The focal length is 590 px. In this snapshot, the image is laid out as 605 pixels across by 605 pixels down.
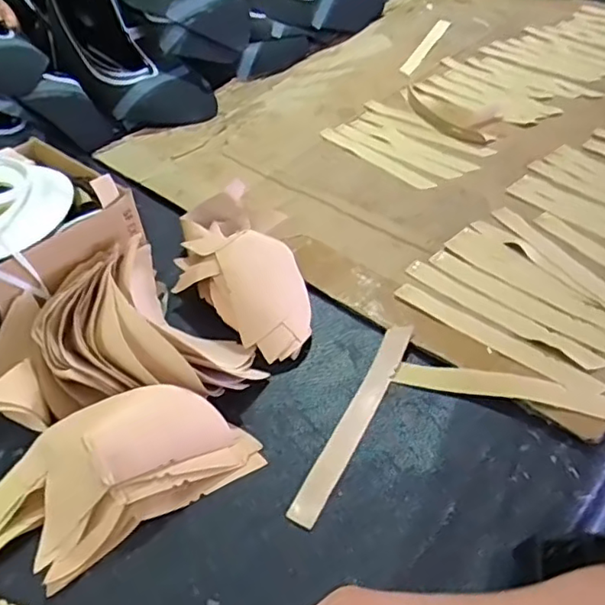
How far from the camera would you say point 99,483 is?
14.51 inches

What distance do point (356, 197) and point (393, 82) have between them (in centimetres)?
26.1

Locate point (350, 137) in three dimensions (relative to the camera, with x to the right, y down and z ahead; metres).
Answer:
(0.057, -0.198, 0.710)

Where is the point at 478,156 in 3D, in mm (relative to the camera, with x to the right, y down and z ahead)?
(193, -160, 651)

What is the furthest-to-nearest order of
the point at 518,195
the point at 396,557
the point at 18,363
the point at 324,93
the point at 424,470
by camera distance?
the point at 324,93 > the point at 518,195 > the point at 18,363 > the point at 424,470 > the point at 396,557

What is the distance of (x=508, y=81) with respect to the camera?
772mm

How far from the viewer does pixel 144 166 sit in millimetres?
699

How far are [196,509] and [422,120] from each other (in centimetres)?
53.0

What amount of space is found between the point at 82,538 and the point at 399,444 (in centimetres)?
21.7

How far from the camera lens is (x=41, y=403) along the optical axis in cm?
42.8

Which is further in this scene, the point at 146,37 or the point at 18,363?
the point at 146,37

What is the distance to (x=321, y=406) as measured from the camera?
0.446 metres

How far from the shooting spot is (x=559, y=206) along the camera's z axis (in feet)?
1.894

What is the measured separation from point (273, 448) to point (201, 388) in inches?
2.65

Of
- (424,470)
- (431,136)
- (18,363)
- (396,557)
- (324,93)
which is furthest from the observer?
(324,93)

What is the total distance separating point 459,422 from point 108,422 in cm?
24.0

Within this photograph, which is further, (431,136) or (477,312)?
(431,136)

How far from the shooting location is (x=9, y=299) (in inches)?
17.78

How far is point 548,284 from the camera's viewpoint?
50.1 cm

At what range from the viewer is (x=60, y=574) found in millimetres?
367

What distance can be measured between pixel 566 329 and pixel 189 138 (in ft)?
1.624

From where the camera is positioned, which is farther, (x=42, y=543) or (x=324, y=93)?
(x=324, y=93)

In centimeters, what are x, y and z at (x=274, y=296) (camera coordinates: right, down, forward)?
(-2.3, -0.5, 48.1)
